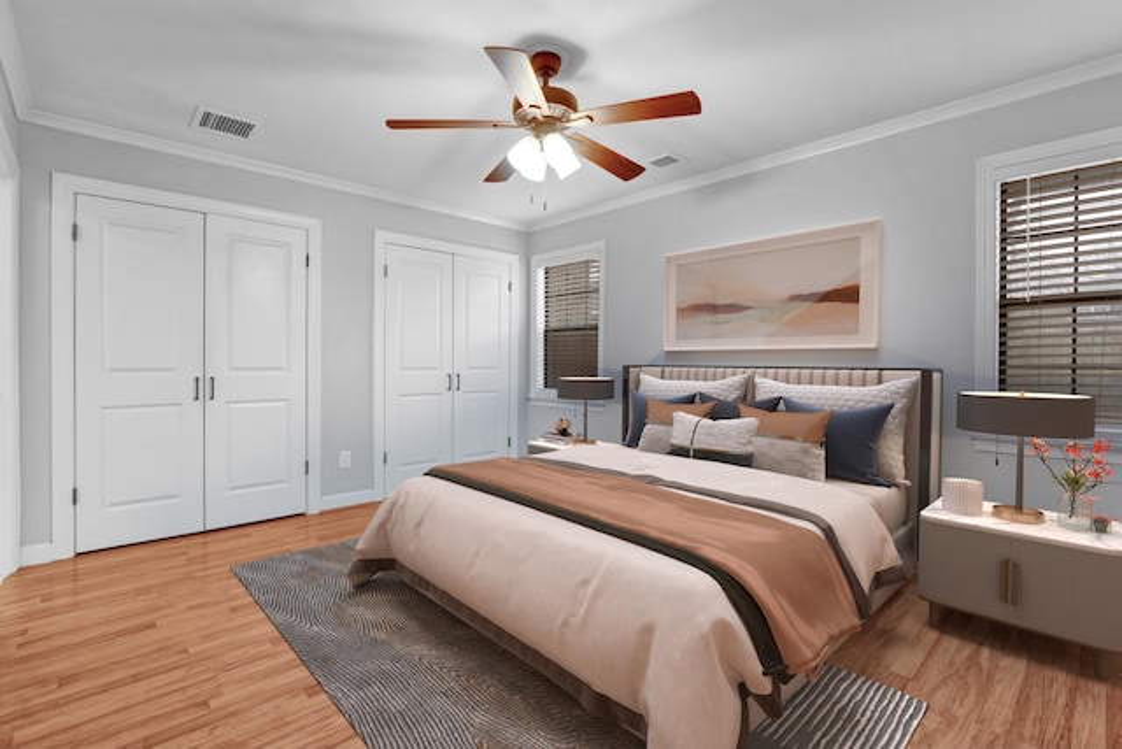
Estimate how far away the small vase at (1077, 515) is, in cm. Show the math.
Endpoints: (1056, 513), (1095, 513)
True size ≈ 15.9 cm
Size in pixels = 1095 − 1056 = 39 px
Focal length ≈ 540 px
Depth = focal length × true size ÷ size in pixels = 540 × 15.9 ÷ 39 = 220.2 cm
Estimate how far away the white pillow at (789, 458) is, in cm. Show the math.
Endpoints: (753, 450), (825, 464)
True size ≈ 37.6 cm
Size in pixels = √((825 − 753)² + (464 − 450)²) = 73 px
Depth = focal length × true size ÷ size in pixels = 540 × 37.6 ÷ 73 = 278.1 cm
